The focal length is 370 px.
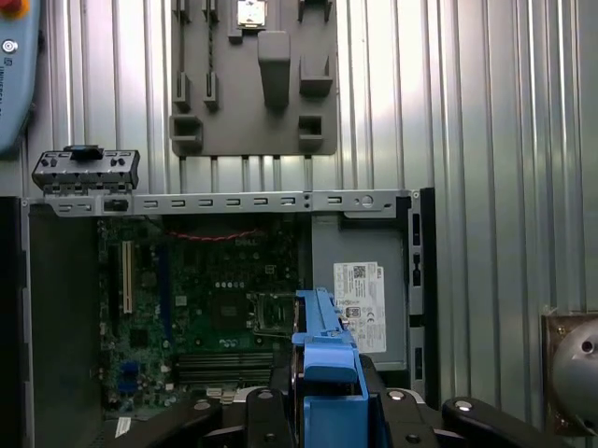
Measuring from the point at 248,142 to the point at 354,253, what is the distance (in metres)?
0.225

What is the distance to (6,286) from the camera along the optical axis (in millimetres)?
291

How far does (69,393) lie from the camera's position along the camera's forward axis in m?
0.374

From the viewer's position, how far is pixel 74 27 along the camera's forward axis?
46.0cm

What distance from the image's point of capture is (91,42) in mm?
461

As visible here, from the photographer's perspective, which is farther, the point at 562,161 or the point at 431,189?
the point at 562,161

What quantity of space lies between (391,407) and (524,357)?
472mm

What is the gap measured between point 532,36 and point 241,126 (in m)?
0.399

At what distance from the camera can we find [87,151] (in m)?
0.326

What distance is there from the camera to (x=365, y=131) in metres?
0.472

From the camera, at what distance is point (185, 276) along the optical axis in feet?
1.473

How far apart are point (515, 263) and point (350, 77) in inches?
12.66

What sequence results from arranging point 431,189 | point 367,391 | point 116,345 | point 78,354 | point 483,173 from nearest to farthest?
1. point 367,391
2. point 431,189
3. point 78,354
4. point 116,345
5. point 483,173

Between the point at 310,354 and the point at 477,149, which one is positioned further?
the point at 477,149

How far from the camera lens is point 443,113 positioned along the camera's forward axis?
0.476 m

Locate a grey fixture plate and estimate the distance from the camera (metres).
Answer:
[253, 104], 0.461 metres

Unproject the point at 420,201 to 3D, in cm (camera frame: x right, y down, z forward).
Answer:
(10.0, -2.3, 30.4)

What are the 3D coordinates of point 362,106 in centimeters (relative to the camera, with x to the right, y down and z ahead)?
(8.1, -15.6, 47.2)
